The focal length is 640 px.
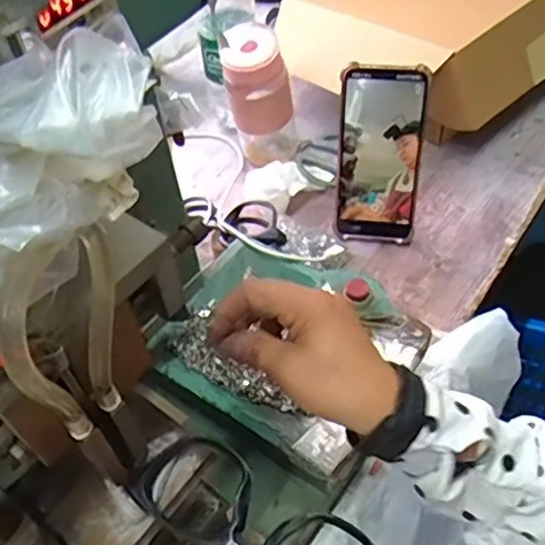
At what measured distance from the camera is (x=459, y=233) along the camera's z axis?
2.149ft

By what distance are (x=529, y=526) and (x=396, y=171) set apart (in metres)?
0.358

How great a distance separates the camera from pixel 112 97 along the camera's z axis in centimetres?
15.5

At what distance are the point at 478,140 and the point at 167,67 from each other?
410 millimetres

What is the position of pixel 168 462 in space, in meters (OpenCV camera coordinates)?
(-0.052, 0.095, 0.317)

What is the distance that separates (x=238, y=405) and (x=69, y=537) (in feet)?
0.594

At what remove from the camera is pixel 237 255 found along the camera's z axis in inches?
22.31

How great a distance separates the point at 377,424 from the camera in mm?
336

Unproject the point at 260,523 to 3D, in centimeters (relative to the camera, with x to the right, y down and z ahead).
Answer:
(-0.8, 17.6, 44.3)

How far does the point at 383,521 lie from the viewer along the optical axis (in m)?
0.500

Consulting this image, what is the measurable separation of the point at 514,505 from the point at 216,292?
0.287 meters

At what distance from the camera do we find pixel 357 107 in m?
0.596

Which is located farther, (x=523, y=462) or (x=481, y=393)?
(x=481, y=393)

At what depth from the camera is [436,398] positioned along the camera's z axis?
35.3cm

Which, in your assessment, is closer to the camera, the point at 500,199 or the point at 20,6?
the point at 20,6

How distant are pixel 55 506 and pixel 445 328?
38.5 cm

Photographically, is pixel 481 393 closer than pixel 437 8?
Yes

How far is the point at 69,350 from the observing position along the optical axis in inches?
9.52

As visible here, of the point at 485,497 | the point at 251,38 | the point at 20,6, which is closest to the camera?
the point at 20,6

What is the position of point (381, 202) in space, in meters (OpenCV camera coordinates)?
(0.107, -0.068, 0.634)

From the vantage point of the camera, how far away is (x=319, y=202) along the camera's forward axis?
697 mm

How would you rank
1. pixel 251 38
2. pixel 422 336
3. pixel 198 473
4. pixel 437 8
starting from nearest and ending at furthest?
pixel 198 473, pixel 422 336, pixel 251 38, pixel 437 8

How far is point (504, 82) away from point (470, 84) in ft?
0.197
